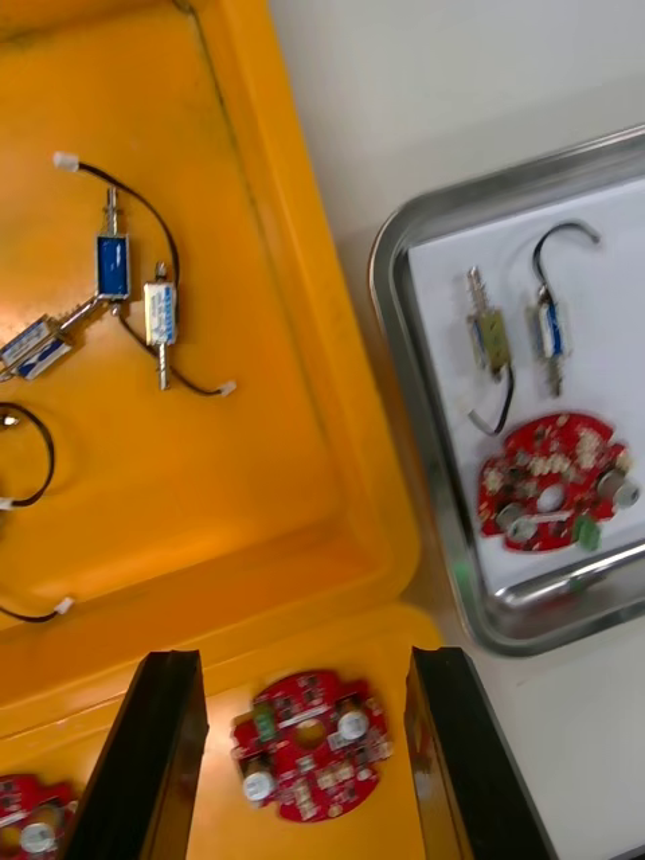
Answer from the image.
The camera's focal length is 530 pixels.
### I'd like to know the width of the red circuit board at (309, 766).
About 75 mm

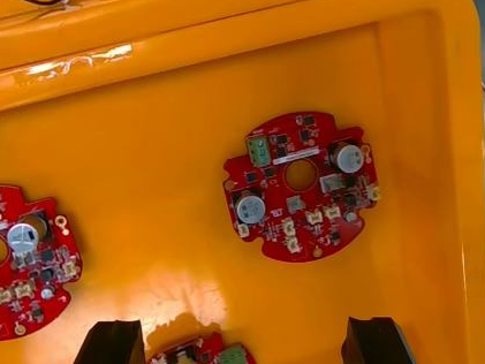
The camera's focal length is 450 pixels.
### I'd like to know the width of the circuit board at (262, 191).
About 92 mm

